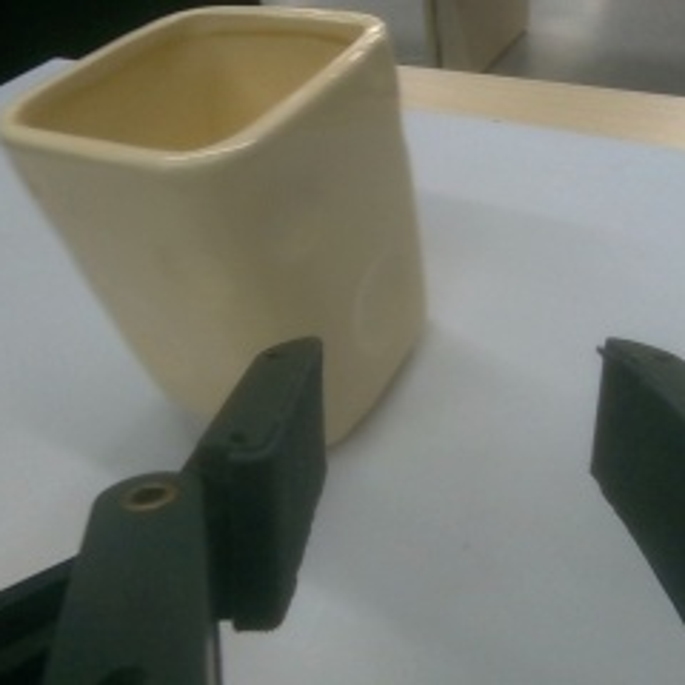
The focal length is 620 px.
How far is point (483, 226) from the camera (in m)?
0.28
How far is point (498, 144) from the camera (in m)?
0.33
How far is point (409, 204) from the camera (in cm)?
19.0
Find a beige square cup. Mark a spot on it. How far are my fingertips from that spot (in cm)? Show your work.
Where the fingertips would meet: at (452, 390), depth ≈ 11.2 cm
Beige square cup: at (209, 161), depth ≈ 12.4 cm
Forward = object depth - fingertip depth = 12.4 - 11.2 = 1.2 cm
Right of the fingertips ≈ -4.8 cm
Down from the fingertips ≈ -4.5 cm
Straight-line distance = √(forward² + right² + down²) = √(1.2² + (-4.8)² + (-4.5)²) = 6.7 cm
